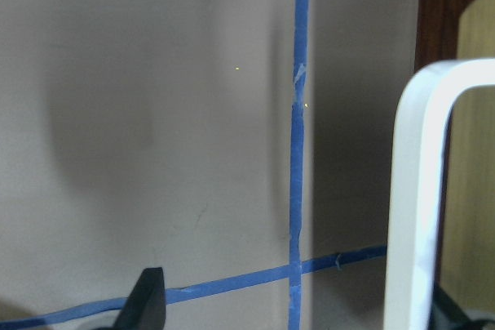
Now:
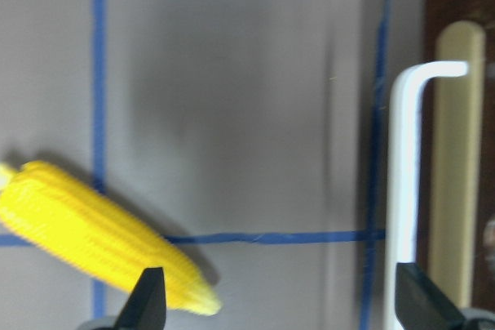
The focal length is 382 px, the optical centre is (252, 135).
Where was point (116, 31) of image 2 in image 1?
out of view
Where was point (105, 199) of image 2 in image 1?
out of view
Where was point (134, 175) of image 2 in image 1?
out of view
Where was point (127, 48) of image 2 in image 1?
out of view
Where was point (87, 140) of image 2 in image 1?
out of view
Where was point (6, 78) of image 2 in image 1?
out of view
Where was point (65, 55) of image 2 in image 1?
out of view
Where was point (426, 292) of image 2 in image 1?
on the gripper
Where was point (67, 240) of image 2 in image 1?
out of view
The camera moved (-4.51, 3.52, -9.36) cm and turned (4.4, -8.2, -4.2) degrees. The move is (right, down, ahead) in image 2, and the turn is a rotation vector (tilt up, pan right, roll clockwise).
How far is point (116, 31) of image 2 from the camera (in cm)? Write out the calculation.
Match in image 1: out of view, so can't triangulate
Depth ≈ 31.0 cm
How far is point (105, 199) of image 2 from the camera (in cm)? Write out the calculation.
Match in image 1: out of view, so can't triangulate
Depth ≈ 31.4 cm
